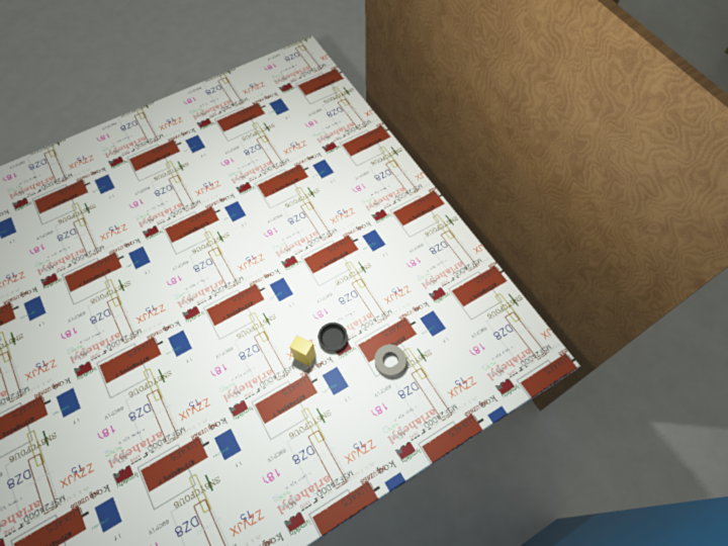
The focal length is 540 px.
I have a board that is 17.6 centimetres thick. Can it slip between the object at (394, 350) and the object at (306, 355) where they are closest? no
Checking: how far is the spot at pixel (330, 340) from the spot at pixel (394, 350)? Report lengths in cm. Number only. 13.7
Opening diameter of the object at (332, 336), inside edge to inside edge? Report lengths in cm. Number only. 5.3
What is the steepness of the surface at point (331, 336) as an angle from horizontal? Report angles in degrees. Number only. 1
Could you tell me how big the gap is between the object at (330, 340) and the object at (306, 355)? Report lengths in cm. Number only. 1.7
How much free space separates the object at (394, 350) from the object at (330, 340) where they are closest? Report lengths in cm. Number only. 6.5
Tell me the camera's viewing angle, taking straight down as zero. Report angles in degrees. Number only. 27
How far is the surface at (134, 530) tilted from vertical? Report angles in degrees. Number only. 90
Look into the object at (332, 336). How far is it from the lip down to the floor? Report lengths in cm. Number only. 1.4
